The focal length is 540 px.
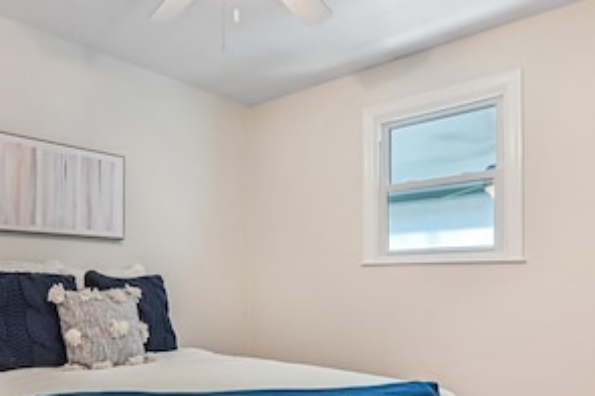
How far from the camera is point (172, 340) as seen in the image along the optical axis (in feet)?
9.06

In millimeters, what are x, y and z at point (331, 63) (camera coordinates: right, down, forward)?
(179, -808, 3639)

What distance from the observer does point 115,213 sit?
3.17 meters

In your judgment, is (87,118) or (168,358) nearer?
(168,358)

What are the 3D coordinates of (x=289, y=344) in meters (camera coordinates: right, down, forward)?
(-0.07, 1.06, 3.81)

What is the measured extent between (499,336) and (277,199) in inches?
70.0

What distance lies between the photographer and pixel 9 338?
212 cm

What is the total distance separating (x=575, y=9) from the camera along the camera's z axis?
304 cm

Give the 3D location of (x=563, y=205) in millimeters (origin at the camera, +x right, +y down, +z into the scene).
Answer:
(1285, 66, 2927)

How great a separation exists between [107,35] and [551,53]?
2.32 m

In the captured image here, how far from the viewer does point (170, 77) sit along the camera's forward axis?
146 inches

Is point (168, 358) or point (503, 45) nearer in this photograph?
point (168, 358)

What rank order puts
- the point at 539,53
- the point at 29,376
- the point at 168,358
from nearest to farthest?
1. the point at 29,376
2. the point at 168,358
3. the point at 539,53

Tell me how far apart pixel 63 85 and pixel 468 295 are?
2.56 m

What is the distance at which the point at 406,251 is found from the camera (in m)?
3.45

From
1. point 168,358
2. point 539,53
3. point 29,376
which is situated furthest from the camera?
point 539,53

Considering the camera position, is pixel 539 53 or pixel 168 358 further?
pixel 539 53

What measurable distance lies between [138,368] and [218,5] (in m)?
1.83

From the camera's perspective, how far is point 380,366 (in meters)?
3.37

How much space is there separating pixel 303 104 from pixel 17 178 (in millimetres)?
2068

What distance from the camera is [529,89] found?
123 inches

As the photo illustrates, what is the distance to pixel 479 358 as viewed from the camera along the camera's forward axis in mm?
3023

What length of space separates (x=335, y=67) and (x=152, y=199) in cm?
144
